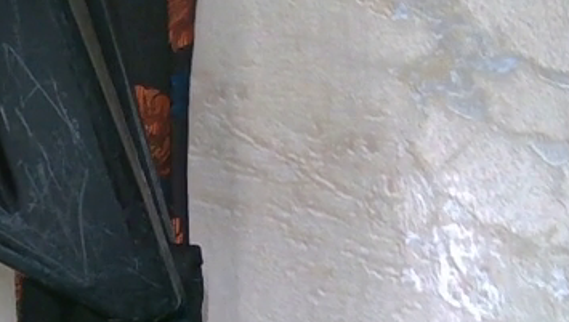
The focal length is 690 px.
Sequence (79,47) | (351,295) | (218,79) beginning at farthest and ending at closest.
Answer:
(218,79), (351,295), (79,47)

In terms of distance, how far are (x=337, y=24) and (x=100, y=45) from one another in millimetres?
88

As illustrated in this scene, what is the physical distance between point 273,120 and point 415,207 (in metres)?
0.040

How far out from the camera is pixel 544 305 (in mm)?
163

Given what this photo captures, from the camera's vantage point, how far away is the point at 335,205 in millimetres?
170

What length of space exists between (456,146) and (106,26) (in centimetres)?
9.4

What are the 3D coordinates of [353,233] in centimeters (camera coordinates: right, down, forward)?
(1.5, 1.7, 16.7)

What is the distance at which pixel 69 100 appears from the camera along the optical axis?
0.109 meters

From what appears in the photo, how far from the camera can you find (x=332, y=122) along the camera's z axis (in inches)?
7.06

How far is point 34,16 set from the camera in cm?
10.5

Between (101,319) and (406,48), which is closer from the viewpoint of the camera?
(101,319)

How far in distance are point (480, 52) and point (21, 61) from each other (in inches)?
4.83

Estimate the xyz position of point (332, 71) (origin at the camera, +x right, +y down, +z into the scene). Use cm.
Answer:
(1.1, -2.2, 18.6)

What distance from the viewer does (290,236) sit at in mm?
165

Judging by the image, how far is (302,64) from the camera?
18.6 cm

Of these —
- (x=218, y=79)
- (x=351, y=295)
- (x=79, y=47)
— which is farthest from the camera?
(x=218, y=79)

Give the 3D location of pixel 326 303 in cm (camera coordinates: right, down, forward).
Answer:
(0.9, 3.2, 15.9)

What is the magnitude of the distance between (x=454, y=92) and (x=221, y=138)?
5.8 cm

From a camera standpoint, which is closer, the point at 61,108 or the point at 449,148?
the point at 61,108

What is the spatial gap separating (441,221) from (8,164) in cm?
10.1

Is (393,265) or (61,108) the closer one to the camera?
(61,108)

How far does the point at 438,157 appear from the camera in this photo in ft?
0.581

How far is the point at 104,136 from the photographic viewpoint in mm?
111
